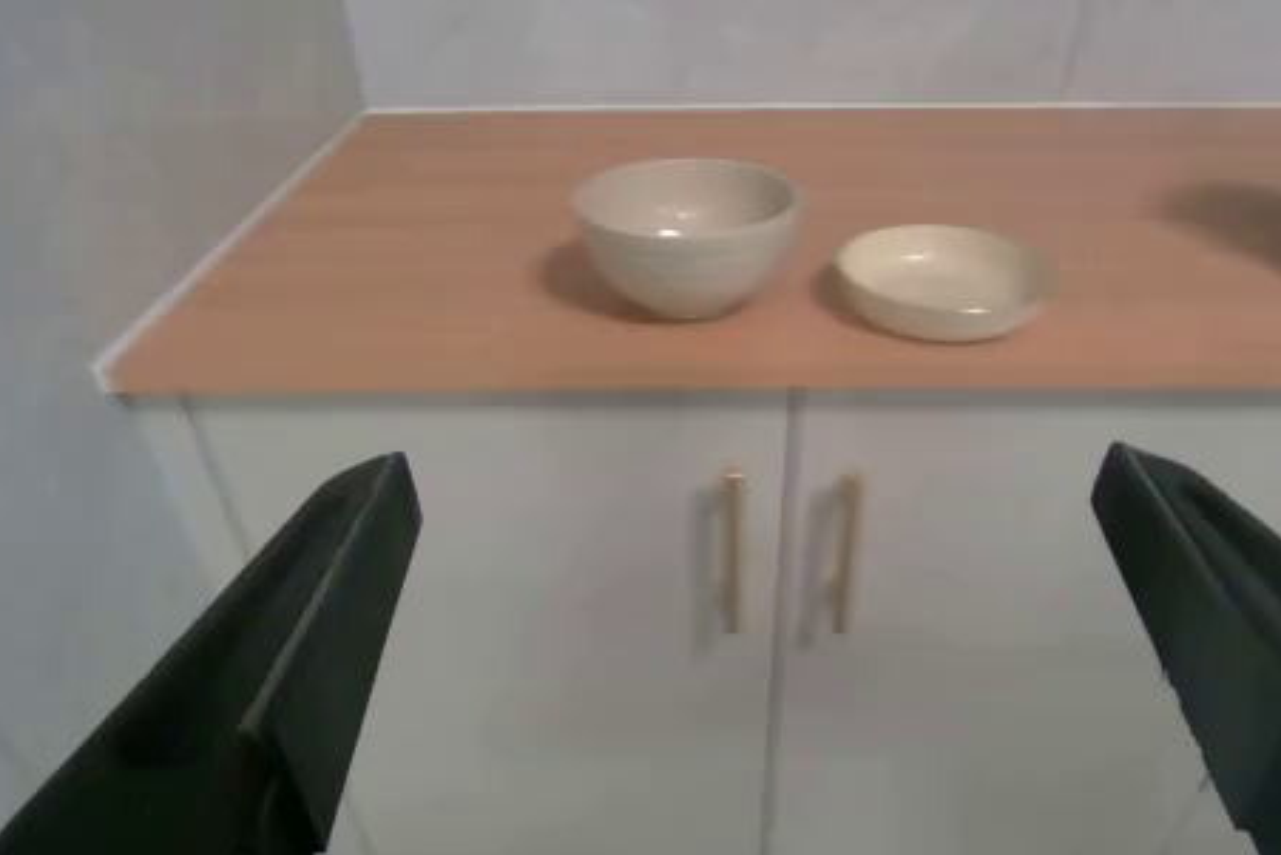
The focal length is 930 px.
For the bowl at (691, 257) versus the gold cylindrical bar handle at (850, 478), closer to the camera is the bowl.
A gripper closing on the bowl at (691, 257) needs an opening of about 12cm.
